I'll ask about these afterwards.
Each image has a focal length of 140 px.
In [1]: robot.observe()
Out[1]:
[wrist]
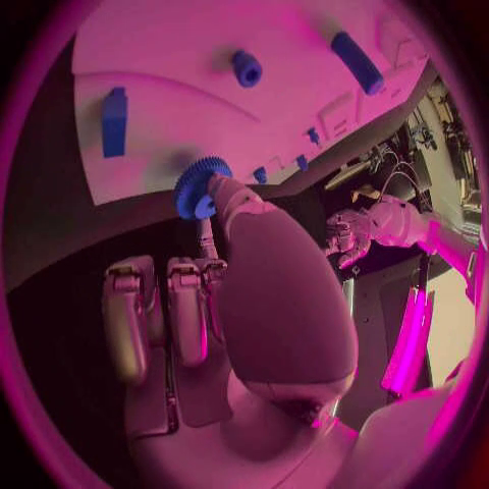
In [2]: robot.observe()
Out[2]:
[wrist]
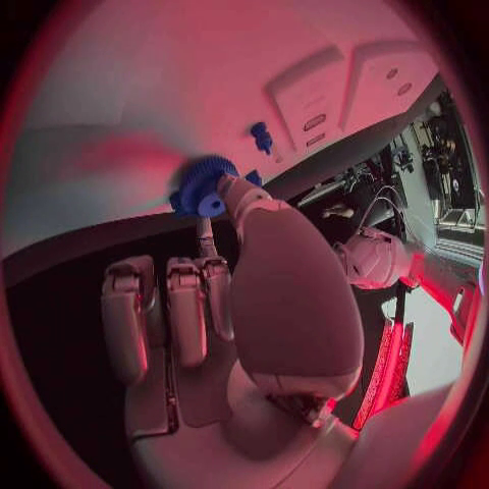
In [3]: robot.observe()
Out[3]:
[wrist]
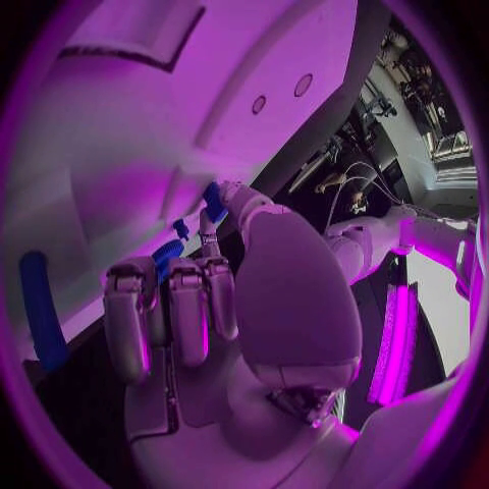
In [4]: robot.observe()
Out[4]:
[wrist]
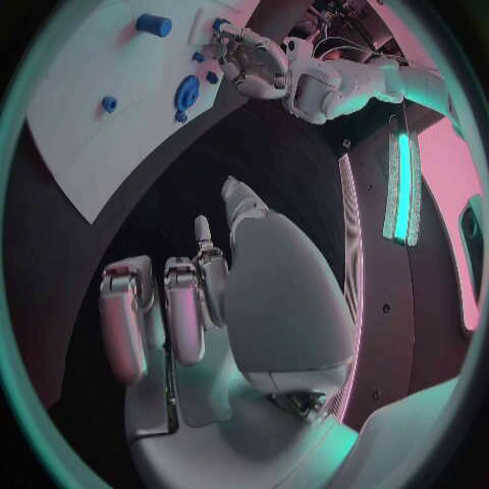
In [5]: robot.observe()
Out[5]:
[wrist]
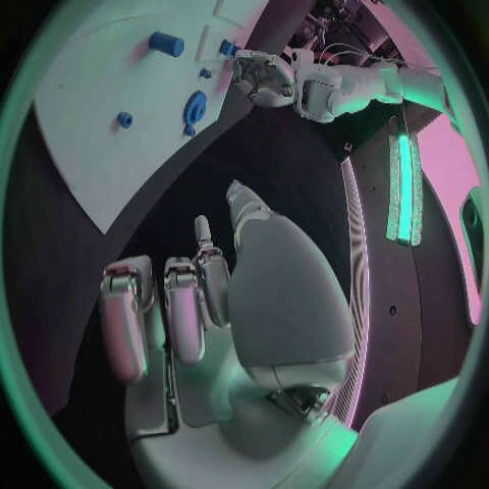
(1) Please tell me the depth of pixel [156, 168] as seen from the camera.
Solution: That's 23.3 cm.
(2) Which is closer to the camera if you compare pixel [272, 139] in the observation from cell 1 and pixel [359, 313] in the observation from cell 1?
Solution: Looks like pixel [272, 139] in the observation from cell 1.
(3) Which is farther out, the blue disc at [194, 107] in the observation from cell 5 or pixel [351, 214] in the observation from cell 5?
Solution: That's pixel [351, 214] in the observation from cell 5.
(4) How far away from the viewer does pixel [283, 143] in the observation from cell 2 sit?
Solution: I'd say 13.8 cm.
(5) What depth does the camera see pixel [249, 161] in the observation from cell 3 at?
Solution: Close to 14.6 cm.
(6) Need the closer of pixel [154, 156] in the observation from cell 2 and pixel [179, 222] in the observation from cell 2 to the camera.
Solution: It's pixel [154, 156] in the observation from cell 2.
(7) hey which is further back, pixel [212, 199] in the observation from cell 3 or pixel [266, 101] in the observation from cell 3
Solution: pixel [212, 199] in the observation from cell 3
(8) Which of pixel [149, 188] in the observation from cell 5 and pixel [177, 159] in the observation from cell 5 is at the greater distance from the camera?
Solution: Pixel [177, 159] in the observation from cell 5, by depth.
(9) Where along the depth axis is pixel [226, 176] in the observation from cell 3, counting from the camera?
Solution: Depth: 13.9 cm.
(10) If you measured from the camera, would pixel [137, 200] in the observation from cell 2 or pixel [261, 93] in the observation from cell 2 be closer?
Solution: I'd say pixel [261, 93] in the observation from cell 2.
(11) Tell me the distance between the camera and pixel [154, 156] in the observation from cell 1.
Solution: That's 9.7 cm.
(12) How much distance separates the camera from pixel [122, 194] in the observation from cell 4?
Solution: 20.8 cm.
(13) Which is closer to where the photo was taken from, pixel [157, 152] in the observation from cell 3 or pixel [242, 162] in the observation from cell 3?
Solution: Should be pixel [157, 152] in the observation from cell 3.
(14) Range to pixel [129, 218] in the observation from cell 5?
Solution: Around 23.4 cm.
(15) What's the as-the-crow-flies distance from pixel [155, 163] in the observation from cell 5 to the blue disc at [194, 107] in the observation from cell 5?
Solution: I get 11.4 cm.
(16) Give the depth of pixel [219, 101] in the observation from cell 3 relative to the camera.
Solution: Depth: 6.1 cm.
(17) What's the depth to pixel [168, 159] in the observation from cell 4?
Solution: I'd estimate 32.0 cm.
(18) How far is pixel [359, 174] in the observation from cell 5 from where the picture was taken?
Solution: It's about 160.4 cm away.
